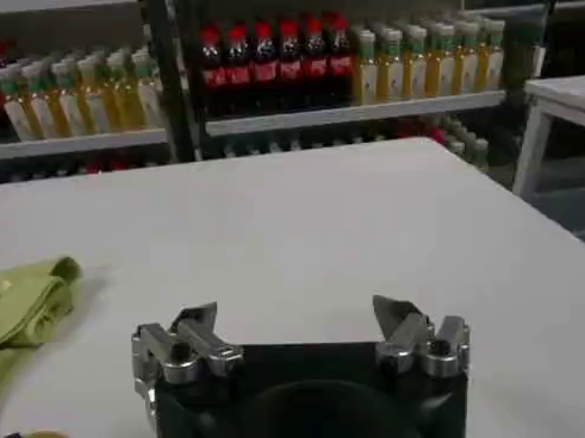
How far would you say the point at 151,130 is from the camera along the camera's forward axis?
113.1 cm

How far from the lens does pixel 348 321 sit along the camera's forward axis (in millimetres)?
329

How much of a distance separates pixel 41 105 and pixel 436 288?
1171 millimetres

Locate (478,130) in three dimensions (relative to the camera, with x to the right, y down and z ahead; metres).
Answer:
(0.639, -0.304, 1.363)

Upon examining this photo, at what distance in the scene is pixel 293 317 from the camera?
33.9 cm

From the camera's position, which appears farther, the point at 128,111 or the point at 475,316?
the point at 128,111

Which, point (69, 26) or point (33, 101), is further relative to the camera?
point (69, 26)

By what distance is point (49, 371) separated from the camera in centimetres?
30.0

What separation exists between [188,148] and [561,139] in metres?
2.212

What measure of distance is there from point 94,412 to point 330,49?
1067 mm

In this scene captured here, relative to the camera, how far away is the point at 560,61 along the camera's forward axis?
1.890 metres

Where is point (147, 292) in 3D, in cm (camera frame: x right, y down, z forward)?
(-14.1, 7.1, 37.9)

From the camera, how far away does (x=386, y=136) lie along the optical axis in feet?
4.434

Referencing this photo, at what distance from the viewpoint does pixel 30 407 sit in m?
0.273

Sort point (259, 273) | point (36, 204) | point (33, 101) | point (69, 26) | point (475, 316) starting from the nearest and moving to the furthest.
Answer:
point (475, 316) < point (259, 273) < point (36, 204) < point (33, 101) < point (69, 26)

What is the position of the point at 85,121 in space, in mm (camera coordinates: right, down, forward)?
(-595, -278, 1123)

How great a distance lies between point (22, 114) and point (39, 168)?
30.8cm

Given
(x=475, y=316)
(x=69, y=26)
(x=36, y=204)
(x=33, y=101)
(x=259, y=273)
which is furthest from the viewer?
(x=69, y=26)

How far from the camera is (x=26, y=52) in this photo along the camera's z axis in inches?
50.06

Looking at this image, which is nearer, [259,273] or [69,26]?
[259,273]

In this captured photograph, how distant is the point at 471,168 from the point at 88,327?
537mm

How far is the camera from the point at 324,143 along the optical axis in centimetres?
136.5

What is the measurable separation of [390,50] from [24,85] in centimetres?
102.6
